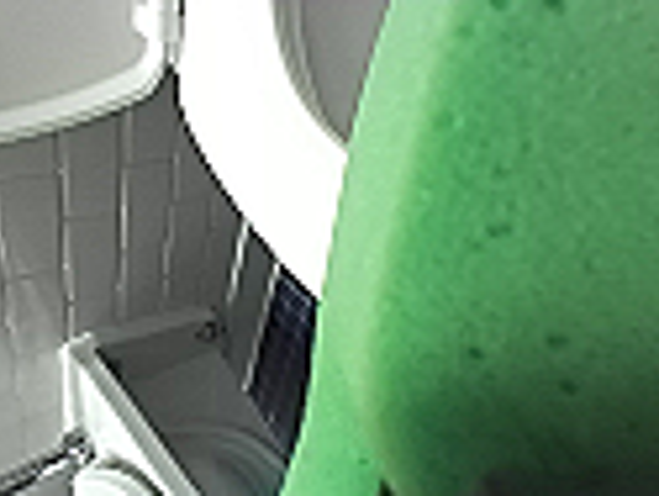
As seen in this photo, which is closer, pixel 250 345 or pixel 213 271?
pixel 213 271

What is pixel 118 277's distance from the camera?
0.785m

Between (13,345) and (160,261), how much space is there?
24.5 centimetres

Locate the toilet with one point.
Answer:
(245,160)

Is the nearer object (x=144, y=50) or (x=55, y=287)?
(x=144, y=50)

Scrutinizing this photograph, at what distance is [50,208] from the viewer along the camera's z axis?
2.117 feet

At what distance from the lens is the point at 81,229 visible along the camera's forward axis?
694mm

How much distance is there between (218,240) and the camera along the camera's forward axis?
2.921 feet

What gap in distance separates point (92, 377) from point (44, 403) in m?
0.159

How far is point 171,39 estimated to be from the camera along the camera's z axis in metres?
0.302

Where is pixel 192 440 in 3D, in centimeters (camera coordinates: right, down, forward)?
(-23.8, 33.6, 81.5)

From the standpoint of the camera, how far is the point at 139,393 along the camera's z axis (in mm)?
898

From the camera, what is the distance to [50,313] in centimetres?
73.8

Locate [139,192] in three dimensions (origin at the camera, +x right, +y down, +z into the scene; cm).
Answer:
(-28.8, -8.4, 72.1)

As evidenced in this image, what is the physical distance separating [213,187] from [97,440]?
472 mm

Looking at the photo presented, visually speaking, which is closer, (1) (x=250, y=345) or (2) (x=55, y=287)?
(2) (x=55, y=287)

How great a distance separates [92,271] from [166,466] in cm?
31.9

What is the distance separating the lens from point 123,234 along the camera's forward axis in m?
0.747
